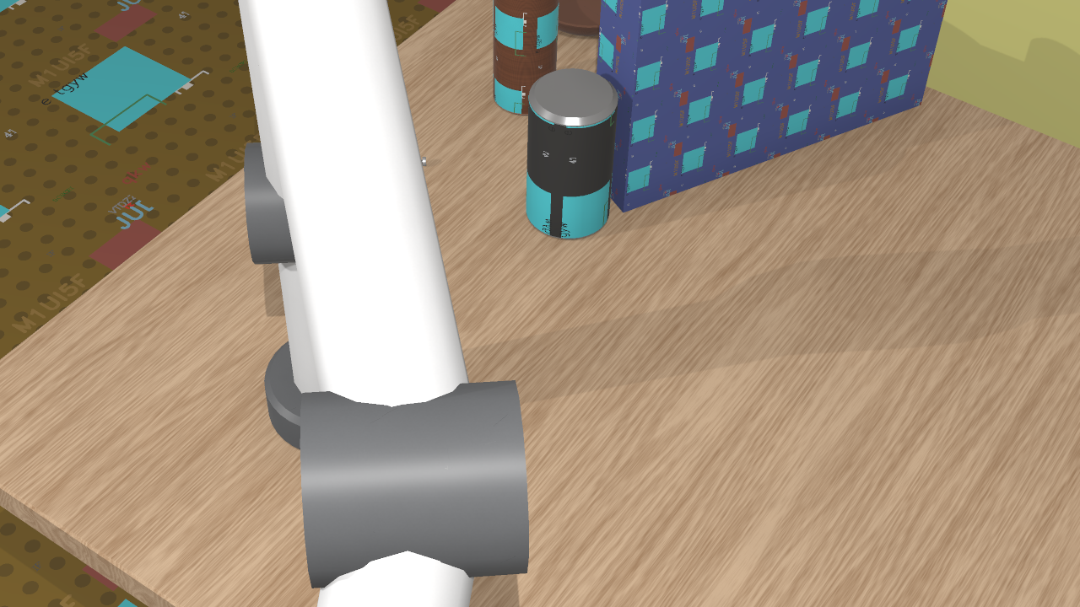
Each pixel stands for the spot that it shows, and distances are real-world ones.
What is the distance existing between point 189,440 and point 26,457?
0.357 feet

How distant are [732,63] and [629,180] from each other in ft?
0.39

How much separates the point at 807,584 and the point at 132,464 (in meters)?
0.46

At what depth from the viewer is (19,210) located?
7.425ft

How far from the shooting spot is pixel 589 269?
1.20 metres

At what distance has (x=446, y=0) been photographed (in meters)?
2.64

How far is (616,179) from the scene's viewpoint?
1236 mm

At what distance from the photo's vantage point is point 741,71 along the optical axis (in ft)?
3.95

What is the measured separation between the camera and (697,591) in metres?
1.00

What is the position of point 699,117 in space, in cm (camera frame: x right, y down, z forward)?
(12.3, -14.4, 121.5)

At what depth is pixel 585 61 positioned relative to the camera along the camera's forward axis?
138.2 cm

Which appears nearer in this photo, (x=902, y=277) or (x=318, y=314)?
(x=318, y=314)

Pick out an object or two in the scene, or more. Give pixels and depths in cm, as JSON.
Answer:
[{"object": "can", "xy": [570, 153], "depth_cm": 115.6}]

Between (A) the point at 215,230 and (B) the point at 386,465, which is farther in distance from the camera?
(A) the point at 215,230

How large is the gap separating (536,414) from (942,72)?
33.38 inches

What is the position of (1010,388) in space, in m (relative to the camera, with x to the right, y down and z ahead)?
(0.338, 0.061, 1.129)

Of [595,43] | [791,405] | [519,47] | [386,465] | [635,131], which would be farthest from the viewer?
[595,43]

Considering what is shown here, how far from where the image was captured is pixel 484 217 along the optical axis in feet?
4.07
